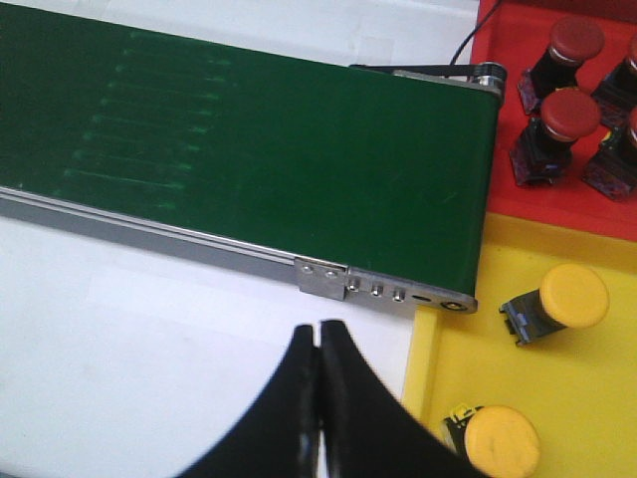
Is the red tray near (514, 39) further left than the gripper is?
no

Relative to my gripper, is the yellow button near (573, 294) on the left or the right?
right

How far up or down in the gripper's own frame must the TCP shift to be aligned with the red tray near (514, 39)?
up 73 mm

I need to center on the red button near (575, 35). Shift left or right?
right

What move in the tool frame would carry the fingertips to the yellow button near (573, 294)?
right 143 mm, down 64 mm and forward 154 mm

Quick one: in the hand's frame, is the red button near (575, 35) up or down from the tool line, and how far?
up 75 mm

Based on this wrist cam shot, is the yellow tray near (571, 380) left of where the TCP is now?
no

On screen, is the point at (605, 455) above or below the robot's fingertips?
below

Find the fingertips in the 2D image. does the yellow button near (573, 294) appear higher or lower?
higher

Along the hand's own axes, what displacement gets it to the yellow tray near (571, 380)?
right 170 mm, down 145 mm and forward 182 mm

